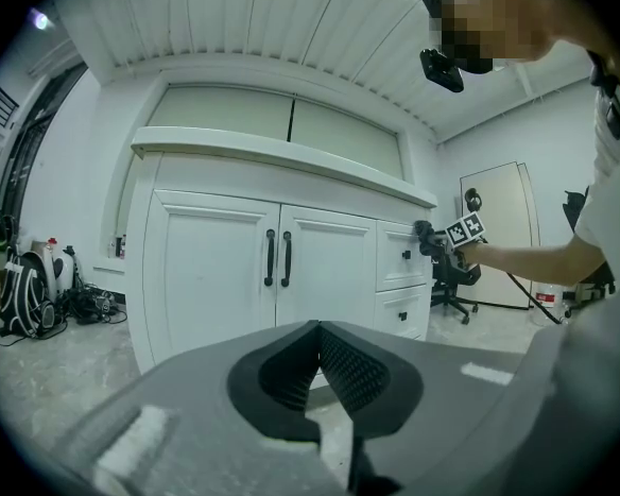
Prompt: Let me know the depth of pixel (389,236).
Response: 46.6 cm or so.

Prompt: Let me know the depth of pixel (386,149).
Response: 197.6 cm or so.

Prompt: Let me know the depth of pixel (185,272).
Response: 27.0 cm or so.

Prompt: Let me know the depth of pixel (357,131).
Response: 182.1 cm or so.

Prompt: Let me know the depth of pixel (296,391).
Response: 7.6 cm or so.

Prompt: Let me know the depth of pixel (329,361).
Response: 9.0 cm or so.

